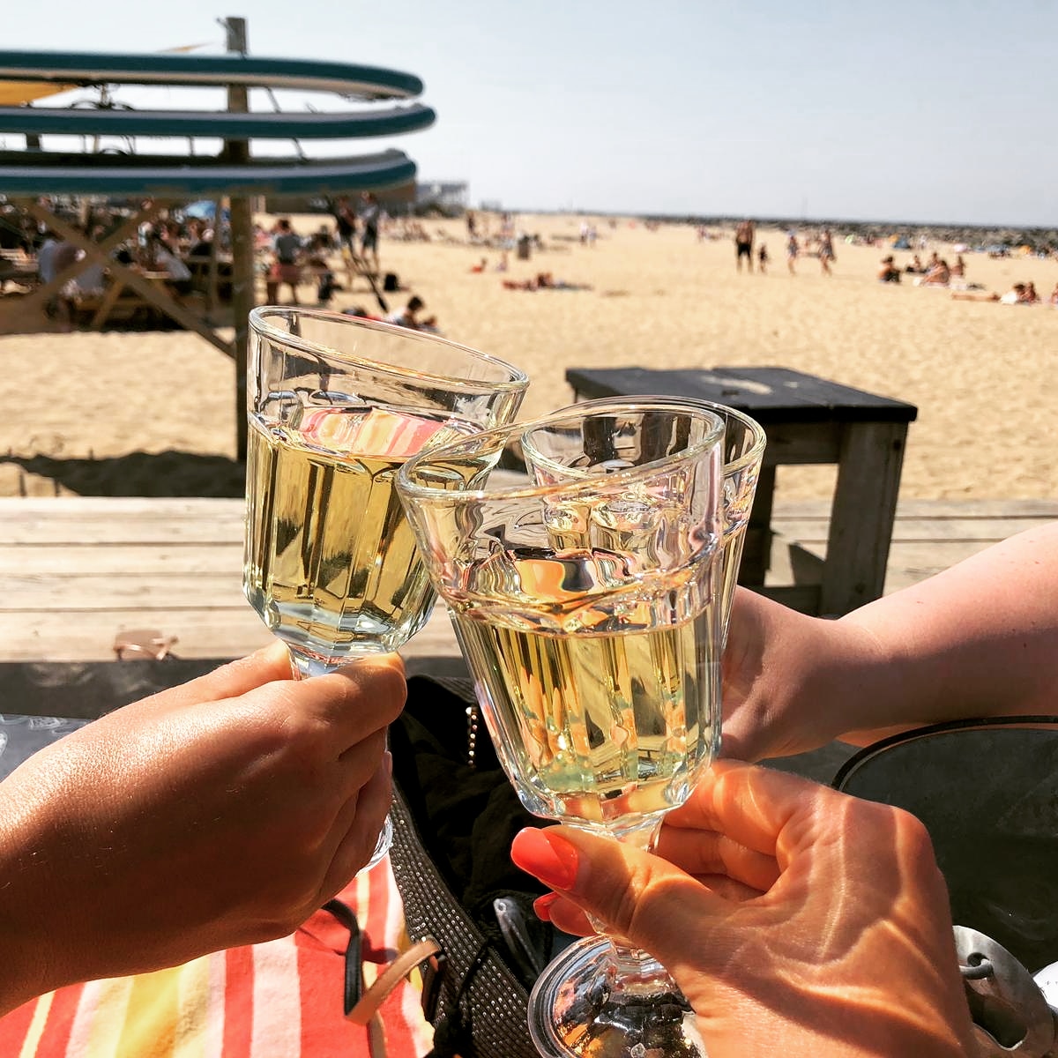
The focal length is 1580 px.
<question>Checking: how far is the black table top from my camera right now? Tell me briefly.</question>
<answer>It's roughly 2.80 m from the lens.</answer>
